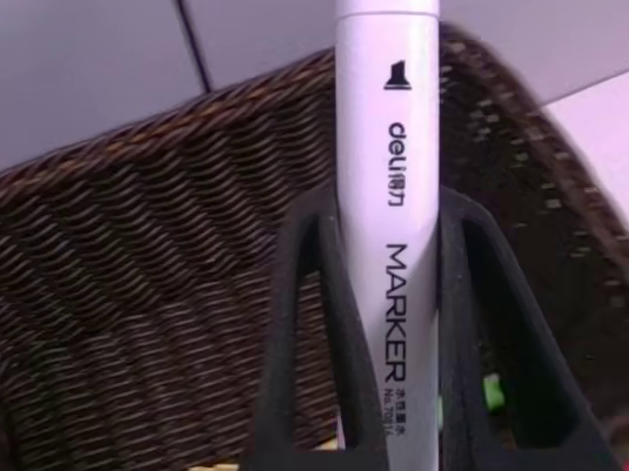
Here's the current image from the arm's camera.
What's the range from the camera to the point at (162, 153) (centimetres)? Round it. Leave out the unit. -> 32
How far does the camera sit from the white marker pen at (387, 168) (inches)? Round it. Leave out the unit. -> 4
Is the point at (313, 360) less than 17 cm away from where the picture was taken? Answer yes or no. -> no
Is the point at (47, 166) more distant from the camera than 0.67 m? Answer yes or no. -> no
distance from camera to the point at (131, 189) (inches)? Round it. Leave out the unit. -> 13
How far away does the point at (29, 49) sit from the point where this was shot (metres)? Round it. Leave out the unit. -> 0.27
